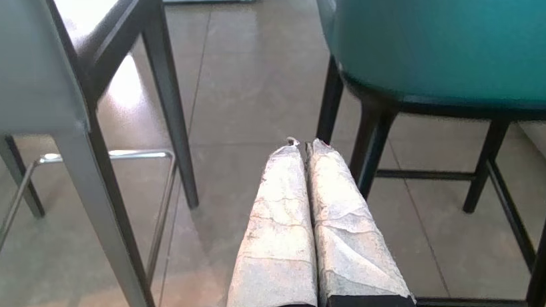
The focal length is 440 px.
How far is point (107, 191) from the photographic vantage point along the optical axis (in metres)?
0.516

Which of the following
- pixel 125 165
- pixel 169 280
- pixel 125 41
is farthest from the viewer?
pixel 125 165

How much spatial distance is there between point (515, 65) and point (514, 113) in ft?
0.245

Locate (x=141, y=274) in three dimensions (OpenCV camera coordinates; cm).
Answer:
(-19.5, 18.0, 63.3)

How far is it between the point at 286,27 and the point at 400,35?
1639 mm

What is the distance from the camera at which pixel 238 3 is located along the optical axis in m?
2.235

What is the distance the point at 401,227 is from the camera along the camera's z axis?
1080 mm

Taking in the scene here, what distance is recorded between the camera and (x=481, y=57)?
430 millimetres

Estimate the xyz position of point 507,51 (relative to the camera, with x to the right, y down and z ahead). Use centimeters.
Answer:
(22.4, -9.7, 42.2)

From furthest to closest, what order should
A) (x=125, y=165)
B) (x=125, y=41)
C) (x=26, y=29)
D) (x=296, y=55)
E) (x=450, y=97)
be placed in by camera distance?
(x=296, y=55)
(x=125, y=165)
(x=125, y=41)
(x=450, y=97)
(x=26, y=29)

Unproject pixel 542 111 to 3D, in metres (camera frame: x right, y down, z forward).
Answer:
(0.297, -0.045, 0.481)

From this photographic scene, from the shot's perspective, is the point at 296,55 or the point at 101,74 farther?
the point at 296,55

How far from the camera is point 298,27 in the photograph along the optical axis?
2.006 meters

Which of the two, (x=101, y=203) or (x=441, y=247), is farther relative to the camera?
(x=441, y=247)

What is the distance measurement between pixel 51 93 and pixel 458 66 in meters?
0.405

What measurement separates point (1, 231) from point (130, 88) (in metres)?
0.851

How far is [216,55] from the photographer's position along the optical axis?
5.930 ft

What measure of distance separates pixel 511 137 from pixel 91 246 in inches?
49.06

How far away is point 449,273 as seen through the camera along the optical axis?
0.971 metres

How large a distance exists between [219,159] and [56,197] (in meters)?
0.460

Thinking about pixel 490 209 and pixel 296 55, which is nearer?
pixel 490 209

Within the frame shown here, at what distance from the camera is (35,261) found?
99.4 cm

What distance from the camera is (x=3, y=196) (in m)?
1.170
